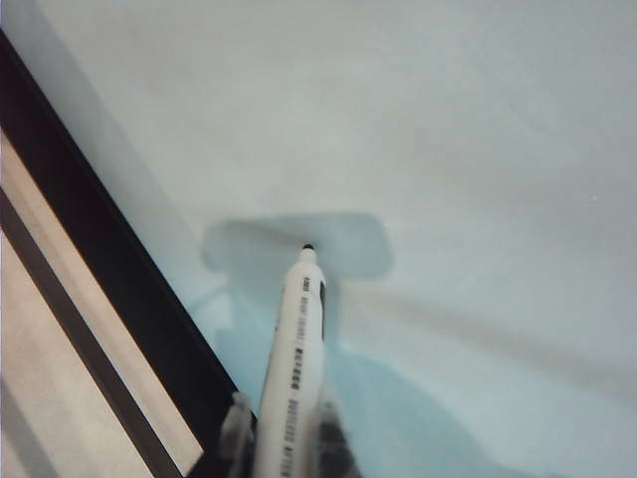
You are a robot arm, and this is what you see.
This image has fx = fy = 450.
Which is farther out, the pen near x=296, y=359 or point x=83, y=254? point x=83, y=254
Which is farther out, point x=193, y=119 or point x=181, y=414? point x=181, y=414
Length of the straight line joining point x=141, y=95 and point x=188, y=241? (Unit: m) 0.091 metres
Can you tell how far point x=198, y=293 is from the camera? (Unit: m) 0.282 metres
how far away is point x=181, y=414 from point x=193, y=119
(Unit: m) 0.174 metres
